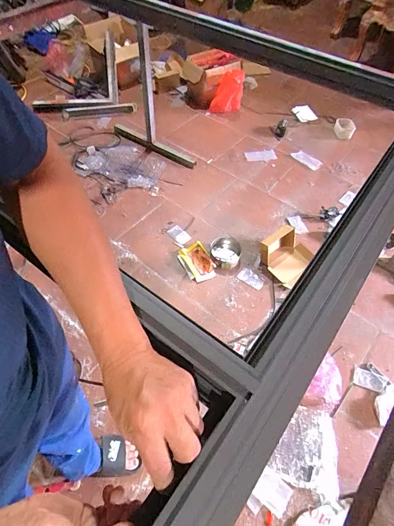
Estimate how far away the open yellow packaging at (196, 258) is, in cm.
151.2
